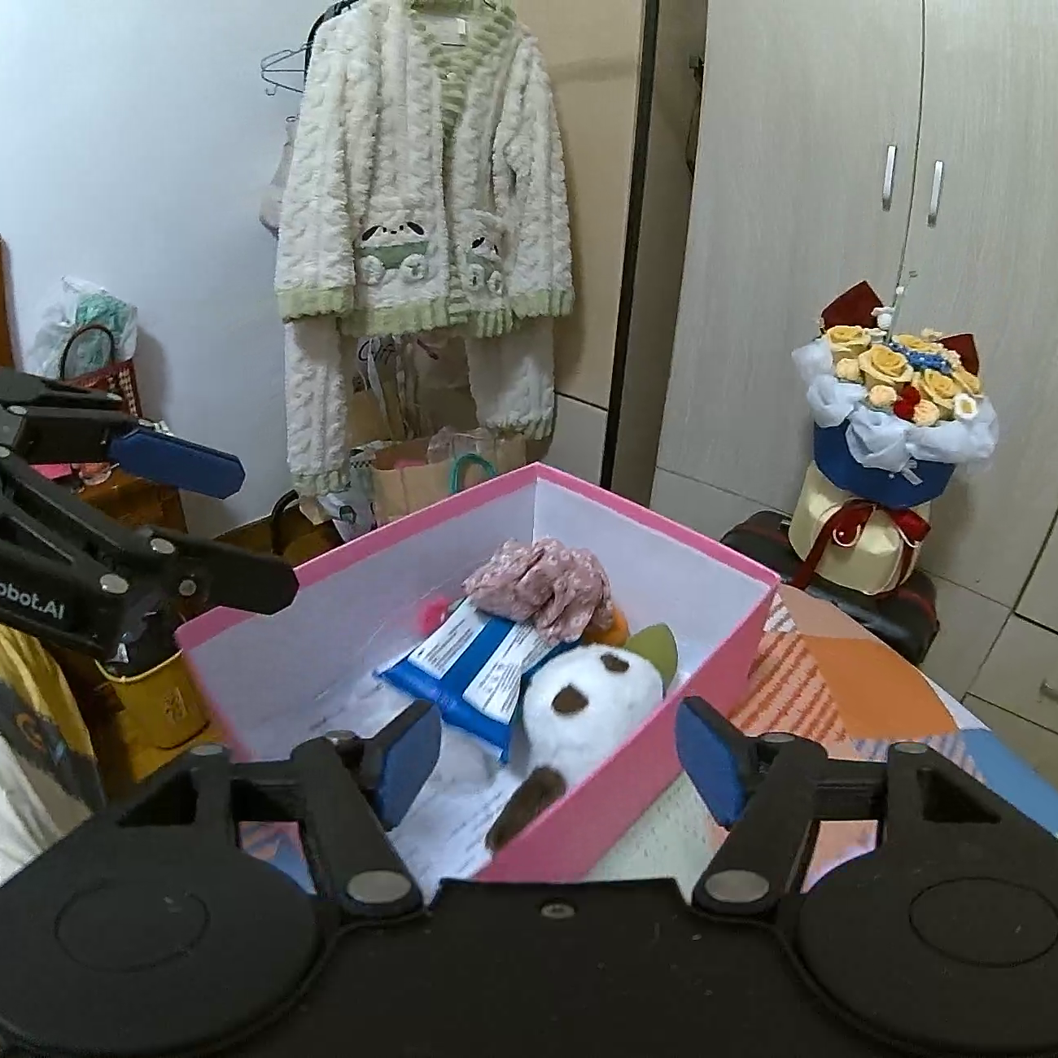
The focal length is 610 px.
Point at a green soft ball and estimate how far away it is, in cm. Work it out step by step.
Location: (653, 640)
Opposite edges: (639, 630), (677, 669)
Size in pixels = sqrt((677 - 639)**2 + (669 - 630)**2) = 54 px
Actual size ~ 3.5 cm
Depth = focal length * actual size / size in pixels = 610 * 3.5 / 54 = 39.5 cm
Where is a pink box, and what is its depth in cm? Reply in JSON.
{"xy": [269, 674], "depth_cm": 33.3}
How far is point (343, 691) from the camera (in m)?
0.39
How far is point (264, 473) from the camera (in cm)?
156.3
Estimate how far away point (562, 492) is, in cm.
44.4
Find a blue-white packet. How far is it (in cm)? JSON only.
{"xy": [473, 666], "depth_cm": 34.2}
